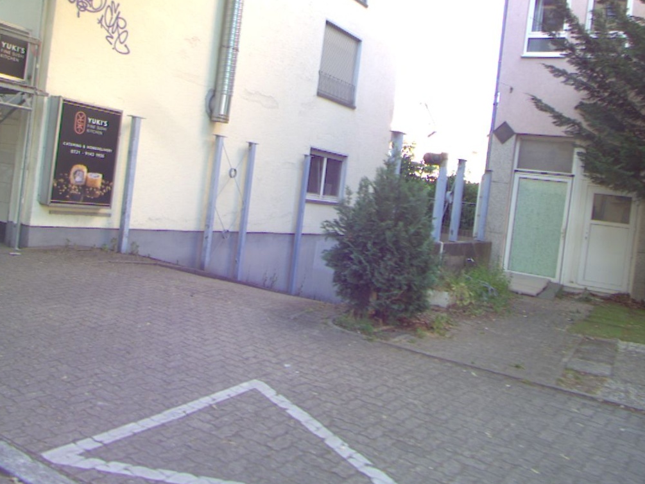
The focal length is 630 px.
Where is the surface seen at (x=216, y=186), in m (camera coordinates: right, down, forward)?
(-2.14, -1.08, 12.61)

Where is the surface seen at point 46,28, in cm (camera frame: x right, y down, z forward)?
(-422, -313, 938)

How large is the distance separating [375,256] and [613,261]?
7999 mm

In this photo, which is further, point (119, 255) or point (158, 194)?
point (158, 194)

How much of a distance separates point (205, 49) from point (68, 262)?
17.6ft

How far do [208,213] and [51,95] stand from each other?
400 cm

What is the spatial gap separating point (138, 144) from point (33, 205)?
2.05 m

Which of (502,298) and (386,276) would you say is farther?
(502,298)

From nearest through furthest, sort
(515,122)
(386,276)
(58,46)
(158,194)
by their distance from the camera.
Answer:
(386,276) < (58,46) < (158,194) < (515,122)

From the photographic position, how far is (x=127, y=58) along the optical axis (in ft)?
34.8

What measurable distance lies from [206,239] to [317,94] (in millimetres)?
5132

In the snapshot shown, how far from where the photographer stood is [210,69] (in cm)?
1235

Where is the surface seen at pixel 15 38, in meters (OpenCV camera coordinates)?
(-4.20, -2.67, 8.37)

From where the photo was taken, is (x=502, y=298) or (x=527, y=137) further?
(x=527, y=137)

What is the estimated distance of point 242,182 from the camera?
13696mm

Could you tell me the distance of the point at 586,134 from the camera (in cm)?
1069

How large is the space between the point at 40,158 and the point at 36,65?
4.39 feet

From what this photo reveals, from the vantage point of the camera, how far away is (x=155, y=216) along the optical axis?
1171cm

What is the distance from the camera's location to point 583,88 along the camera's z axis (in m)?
11.0

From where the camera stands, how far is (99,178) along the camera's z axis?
10155 mm

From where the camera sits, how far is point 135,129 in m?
10.7

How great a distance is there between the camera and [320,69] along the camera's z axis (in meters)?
15.7

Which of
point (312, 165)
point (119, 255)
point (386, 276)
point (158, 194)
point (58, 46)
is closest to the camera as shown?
point (386, 276)
